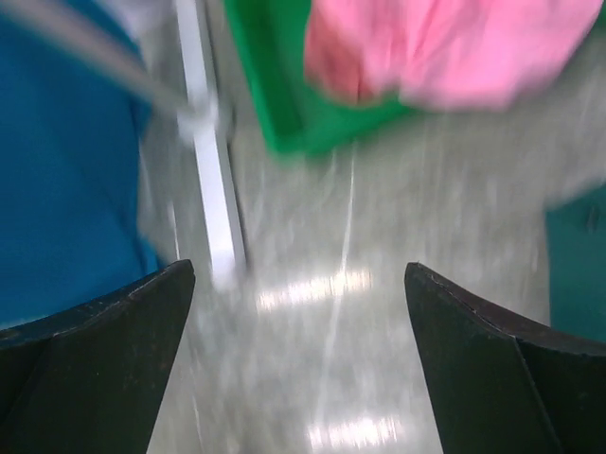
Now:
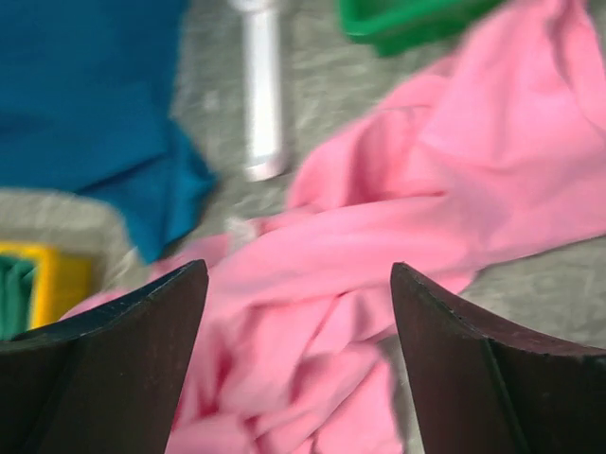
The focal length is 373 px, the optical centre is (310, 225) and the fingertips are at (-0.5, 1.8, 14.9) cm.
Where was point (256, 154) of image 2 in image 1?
[214, 266]
